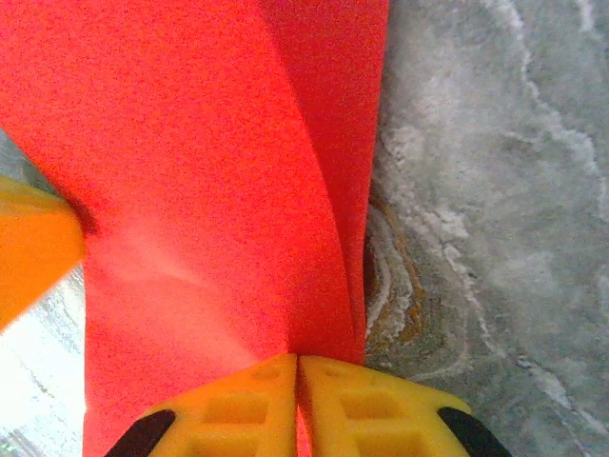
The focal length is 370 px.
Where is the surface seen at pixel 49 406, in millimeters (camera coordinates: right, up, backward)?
(-136, -94, -196)

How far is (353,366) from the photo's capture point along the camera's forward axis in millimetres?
80

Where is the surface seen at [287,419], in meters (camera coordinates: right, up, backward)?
(-0.003, -0.031, -0.060)

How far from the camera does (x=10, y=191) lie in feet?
0.35

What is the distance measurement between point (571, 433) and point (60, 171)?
13.6 centimetres

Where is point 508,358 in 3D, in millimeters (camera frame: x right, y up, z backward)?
(36, -23, -66)

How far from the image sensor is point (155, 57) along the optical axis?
0.241ft

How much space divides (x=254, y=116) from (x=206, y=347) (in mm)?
67

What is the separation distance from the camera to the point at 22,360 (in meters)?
0.19

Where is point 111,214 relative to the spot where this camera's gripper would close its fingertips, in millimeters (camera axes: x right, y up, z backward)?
(-54, 39, -8)

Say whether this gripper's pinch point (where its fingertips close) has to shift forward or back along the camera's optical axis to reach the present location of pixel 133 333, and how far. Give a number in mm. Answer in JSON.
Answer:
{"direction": "forward", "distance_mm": 26}

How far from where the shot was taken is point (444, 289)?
0.07m

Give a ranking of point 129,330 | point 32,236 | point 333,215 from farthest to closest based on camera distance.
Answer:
point 129,330, point 32,236, point 333,215

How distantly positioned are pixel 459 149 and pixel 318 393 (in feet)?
0.16

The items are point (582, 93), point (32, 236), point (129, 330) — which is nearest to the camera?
point (582, 93)

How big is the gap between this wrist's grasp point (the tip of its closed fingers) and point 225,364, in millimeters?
26

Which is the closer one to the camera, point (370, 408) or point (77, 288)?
point (370, 408)

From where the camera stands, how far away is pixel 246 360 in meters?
0.10

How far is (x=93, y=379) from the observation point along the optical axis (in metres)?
0.14

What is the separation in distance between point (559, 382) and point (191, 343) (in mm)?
88

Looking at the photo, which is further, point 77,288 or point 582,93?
point 77,288

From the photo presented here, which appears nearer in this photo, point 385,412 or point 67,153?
point 385,412

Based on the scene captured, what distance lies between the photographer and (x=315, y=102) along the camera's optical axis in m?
0.06

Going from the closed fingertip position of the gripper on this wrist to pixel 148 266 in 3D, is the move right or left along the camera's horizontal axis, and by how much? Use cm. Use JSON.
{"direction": "left", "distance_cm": 4.5}

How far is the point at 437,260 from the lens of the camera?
65mm

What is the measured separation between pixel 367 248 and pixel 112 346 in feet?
0.34

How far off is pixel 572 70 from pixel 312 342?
0.07 meters
